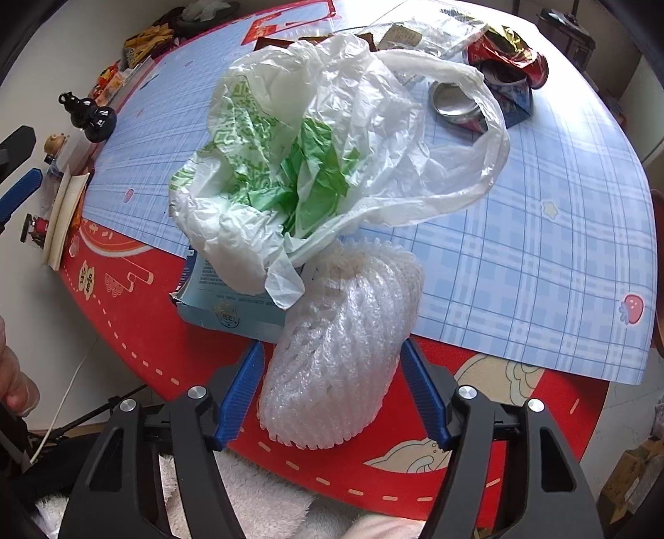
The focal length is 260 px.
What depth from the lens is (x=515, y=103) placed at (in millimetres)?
161

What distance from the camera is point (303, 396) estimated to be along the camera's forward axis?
0.347 ft

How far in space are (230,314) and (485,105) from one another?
19.9 centimetres

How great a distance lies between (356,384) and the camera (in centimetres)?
11.0

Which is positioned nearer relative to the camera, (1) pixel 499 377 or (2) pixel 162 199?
(1) pixel 499 377

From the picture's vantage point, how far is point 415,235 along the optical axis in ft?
0.582

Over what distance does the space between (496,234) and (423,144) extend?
0.317 ft

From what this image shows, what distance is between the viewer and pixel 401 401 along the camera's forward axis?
0.519ft

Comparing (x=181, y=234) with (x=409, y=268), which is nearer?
(x=409, y=268)

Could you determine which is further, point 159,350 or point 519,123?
point 159,350

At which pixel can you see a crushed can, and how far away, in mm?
(457, 104), 172 mm

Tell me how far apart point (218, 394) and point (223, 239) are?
6.0cm

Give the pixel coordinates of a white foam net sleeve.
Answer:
(345, 353)

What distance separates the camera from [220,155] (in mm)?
113

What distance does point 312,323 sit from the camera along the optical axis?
0.372ft

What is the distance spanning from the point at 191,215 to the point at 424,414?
0.125 m

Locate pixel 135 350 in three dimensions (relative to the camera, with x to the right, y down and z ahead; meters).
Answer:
(-0.236, 0.090, 0.233)

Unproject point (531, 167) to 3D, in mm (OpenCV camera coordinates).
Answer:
(179, -97, 159)

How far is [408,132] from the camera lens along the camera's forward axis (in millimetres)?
113
